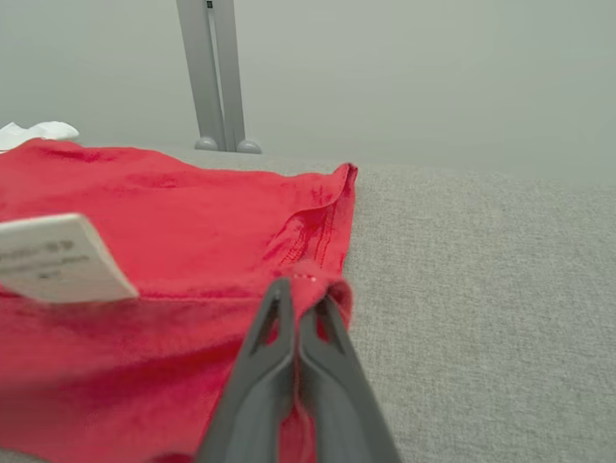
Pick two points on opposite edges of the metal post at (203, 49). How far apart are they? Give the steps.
Actual size ≈ 8.0 cm
Edge pixels: (184, 52), (237, 44)
Apparent size = √((237 - 184)² + (52 - 44)²) = 54 px
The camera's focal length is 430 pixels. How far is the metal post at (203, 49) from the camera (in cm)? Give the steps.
Depth = focal length × actual size / apparent size = 430 × 8.0 / 54 = 63.7 cm
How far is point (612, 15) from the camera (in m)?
0.479
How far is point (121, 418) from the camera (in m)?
0.163
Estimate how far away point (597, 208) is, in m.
0.309
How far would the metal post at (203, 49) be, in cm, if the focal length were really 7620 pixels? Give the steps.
Depth = focal length × actual size / apparent size = 7620 × 8.0 / 54 = 1128.9 cm
